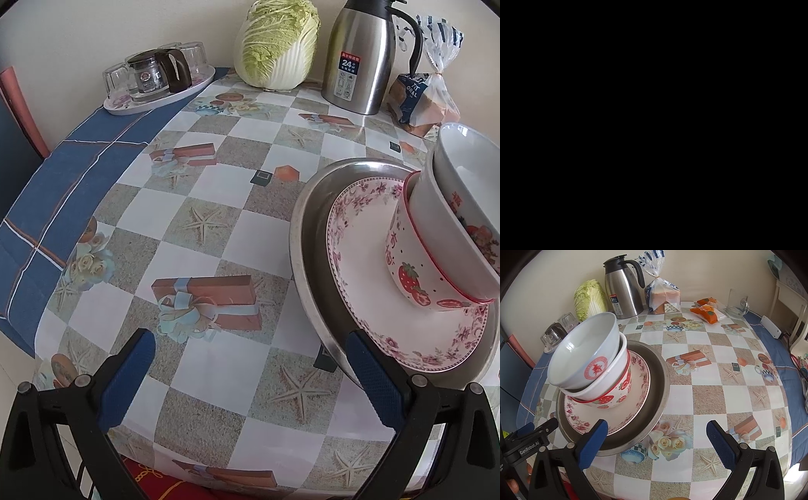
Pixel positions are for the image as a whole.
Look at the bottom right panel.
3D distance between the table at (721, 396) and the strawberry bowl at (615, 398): 19.4 centimetres
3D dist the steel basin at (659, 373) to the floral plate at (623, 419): 9.3 centimetres
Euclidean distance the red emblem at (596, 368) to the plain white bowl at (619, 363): 3.4 centimetres
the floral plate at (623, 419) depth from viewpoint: 17.4 centimetres
